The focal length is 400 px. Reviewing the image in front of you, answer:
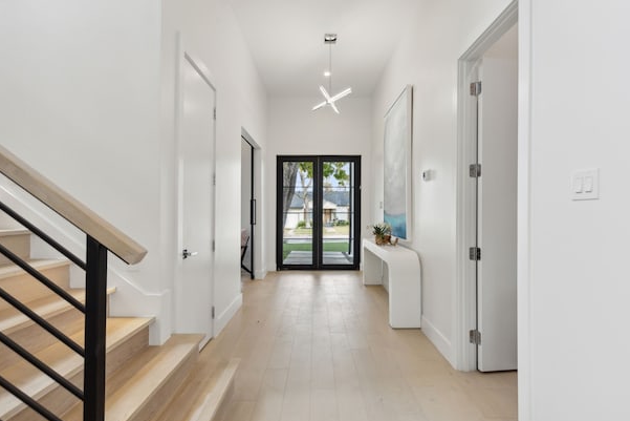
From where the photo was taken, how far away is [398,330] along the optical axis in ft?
12.4

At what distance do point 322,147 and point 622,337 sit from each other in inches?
244

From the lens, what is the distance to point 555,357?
67.9 inches

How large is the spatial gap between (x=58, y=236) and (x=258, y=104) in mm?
4227

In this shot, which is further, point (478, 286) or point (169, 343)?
point (478, 286)

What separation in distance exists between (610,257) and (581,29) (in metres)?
0.87

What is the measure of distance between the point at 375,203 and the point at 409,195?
99.4 inches

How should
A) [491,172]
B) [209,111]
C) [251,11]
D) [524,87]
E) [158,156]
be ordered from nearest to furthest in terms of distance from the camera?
1. [524,87]
2. [158,156]
3. [491,172]
4. [209,111]
5. [251,11]

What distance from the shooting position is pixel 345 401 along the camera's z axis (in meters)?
2.33

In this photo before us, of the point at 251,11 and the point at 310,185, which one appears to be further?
the point at 310,185

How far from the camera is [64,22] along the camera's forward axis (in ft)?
7.65

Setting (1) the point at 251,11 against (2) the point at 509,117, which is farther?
(1) the point at 251,11

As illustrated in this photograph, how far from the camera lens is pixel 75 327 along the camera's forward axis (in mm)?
2029

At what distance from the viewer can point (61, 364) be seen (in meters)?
1.64

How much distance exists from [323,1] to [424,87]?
1344 mm

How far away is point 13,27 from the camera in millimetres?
2335

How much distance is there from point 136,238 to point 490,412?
2.21 m

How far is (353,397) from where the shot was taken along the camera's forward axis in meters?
2.39

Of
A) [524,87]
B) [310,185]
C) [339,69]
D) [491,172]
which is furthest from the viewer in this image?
[310,185]

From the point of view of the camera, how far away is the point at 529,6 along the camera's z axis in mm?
1865

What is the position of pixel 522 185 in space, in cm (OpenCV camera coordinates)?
(100, -12, 192)

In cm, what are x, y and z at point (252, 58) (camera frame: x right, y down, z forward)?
(-86, -207, 543)

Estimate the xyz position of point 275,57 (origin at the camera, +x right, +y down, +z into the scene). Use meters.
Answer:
(-0.55, -2.11, 5.49)
